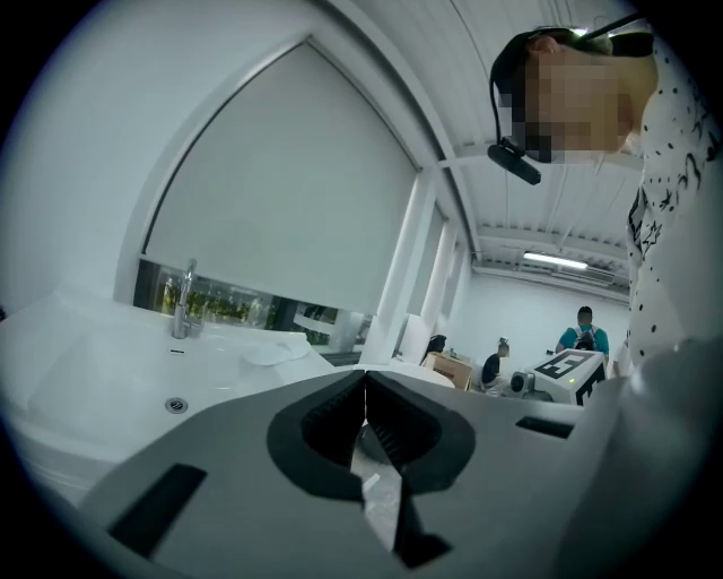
1. Point to a drawn blind.
(282,191)
